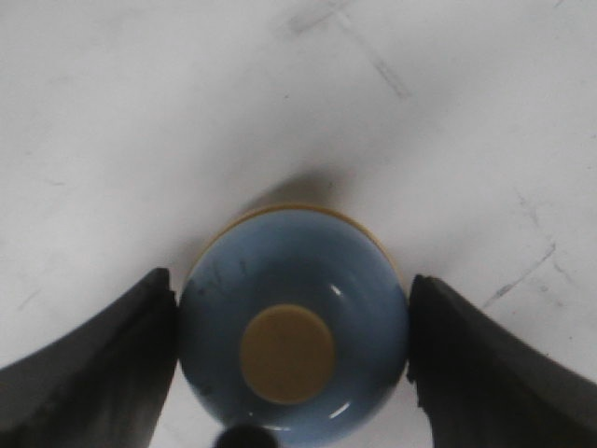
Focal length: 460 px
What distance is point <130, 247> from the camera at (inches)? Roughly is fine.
6
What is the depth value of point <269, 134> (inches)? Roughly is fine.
6
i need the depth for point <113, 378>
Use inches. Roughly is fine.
3
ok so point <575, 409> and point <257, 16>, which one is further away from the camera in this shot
point <257, 16>
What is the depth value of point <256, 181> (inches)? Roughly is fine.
6
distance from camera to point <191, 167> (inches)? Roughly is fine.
6
